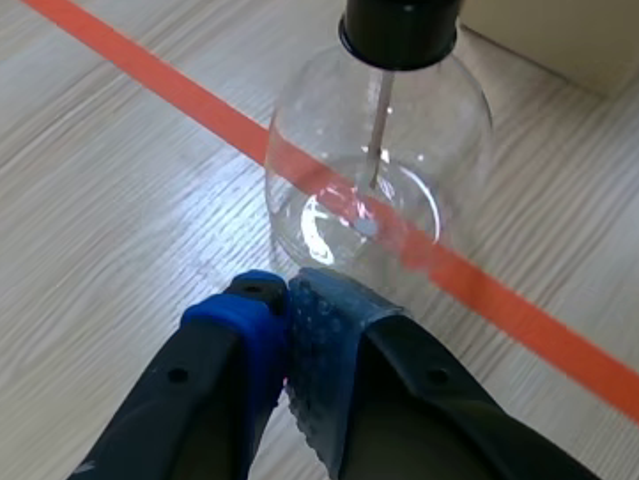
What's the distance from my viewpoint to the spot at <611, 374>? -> About 31 cm from the camera.
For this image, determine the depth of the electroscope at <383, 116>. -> 25 cm, roughly.
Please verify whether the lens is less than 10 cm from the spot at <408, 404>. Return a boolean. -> true
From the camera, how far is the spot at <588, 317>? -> That's 32 cm.
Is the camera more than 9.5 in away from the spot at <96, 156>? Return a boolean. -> true
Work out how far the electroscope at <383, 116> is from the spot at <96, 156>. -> I get 18 cm.
